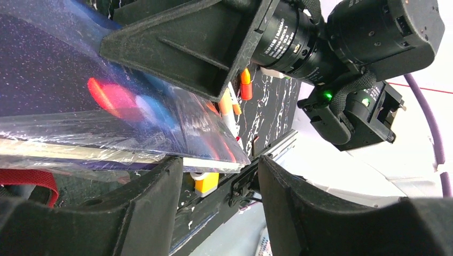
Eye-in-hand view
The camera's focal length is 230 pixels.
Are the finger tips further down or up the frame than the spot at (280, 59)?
down
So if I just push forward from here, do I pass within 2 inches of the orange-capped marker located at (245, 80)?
no
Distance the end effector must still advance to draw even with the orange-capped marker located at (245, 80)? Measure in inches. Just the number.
9.7
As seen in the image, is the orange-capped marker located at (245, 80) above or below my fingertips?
above
